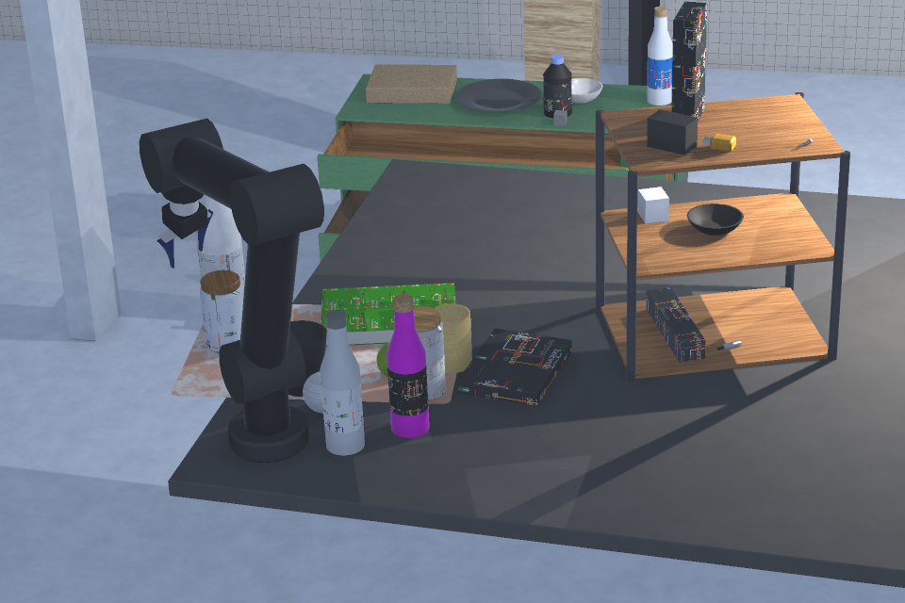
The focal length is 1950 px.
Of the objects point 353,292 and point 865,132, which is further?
point 865,132

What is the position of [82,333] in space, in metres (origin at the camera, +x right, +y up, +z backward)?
(-0.881, -0.075, -4.642)

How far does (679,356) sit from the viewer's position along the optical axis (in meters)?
3.186

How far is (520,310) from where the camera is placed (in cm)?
338.3

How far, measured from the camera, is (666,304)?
10.792 ft

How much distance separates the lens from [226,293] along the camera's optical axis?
323.3 centimetres

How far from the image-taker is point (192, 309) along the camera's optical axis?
4.772 metres

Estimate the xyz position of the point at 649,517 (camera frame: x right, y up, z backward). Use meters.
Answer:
(0.286, -0.313, -2.823)

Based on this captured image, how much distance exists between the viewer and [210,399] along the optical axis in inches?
173.08

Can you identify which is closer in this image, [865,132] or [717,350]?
[717,350]

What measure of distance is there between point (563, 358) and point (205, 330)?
60.3cm

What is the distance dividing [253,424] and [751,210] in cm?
92.0

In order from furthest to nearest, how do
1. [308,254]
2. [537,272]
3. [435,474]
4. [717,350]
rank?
[308,254] > [537,272] > [717,350] > [435,474]

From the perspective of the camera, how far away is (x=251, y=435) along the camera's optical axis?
299.2 cm

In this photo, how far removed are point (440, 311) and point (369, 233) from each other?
19.48 inches

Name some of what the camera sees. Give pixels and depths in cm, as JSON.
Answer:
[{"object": "plug", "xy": [720, 142], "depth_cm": 303.7}]

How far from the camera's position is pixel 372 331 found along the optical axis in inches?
129.42

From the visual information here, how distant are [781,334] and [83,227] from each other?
1.899 meters
